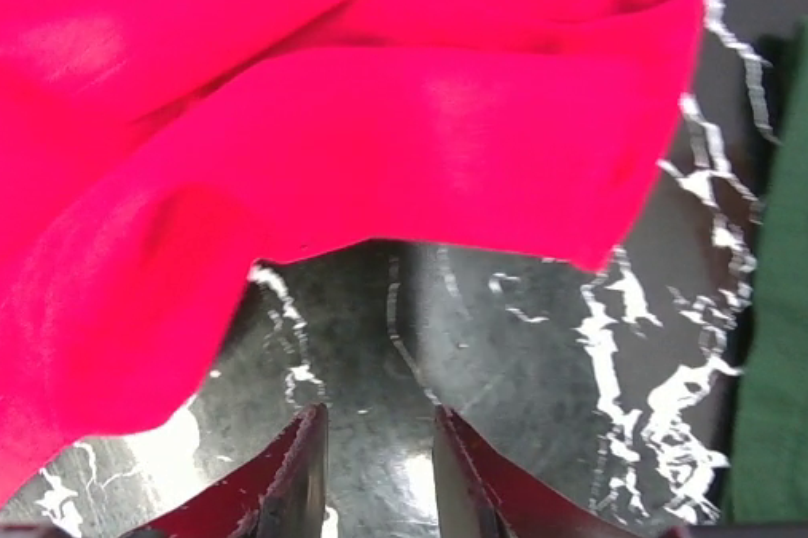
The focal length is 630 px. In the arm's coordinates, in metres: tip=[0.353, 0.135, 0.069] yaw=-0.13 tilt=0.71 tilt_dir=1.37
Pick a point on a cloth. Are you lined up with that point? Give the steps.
Cloth: pixel (102, 131)
Spot straight below the gripper: (368, 370)
Error right in the picture ≈ -0.076 m
Error up in the picture ≈ 0.076 m
Picture right, in the arm's axes = (cos(yaw), sin(yaw)) = (cos(-0.13), sin(-0.13)) = (0.992, -0.130)
Picture up, in the arm's axes = (-sin(yaw), cos(yaw)) = (0.130, 0.992)
Move = error right × picture right + error up × picture up = -0.076 × (0.992, -0.130) + 0.076 × (0.130, 0.992) = (-0.066, 0.085) m
Goal = tip + move = (0.353, 0.135) + (-0.066, 0.085) = (0.287, 0.220) m
Length of the move = √((-0.066)² + 0.085²) = 0.108 m
Lined up (within 0.02 m)? 0.108 ≥ 0.02, so no
